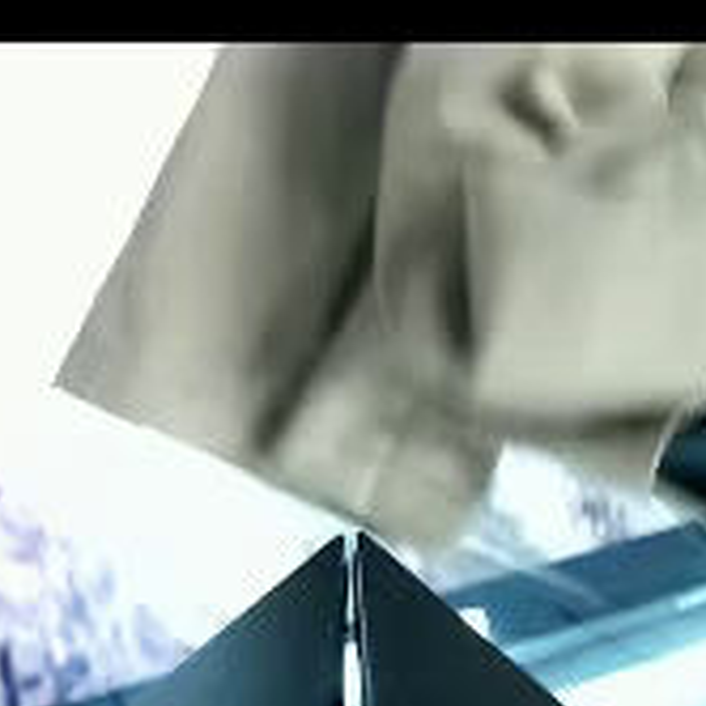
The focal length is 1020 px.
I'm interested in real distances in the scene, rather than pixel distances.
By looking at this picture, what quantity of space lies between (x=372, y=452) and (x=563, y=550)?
0.129 metres

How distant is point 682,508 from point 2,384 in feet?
1.135

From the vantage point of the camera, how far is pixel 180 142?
0.353 meters

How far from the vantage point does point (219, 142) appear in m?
0.358

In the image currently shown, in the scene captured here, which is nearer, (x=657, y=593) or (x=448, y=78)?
(x=448, y=78)

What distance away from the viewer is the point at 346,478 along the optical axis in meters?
0.427

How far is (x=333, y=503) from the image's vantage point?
0.430m

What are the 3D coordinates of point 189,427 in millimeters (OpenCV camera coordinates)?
(-63, 29, 390)

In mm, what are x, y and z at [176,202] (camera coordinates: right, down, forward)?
(-61, -52, 359)

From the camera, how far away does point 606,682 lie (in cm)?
52.6

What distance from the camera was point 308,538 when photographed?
0.429 metres

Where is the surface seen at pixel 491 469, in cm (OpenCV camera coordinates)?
(6.2, 5.3, 45.8)

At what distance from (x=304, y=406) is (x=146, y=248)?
3.57 inches

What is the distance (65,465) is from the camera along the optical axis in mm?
379

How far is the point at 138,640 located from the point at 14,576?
5.8cm

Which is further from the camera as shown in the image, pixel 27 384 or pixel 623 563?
pixel 623 563

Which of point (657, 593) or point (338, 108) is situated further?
point (657, 593)

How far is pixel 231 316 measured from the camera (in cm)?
38.0

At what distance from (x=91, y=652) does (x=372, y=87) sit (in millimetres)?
248

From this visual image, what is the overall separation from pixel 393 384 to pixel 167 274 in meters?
0.107

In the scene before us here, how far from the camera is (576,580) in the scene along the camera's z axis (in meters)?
0.505
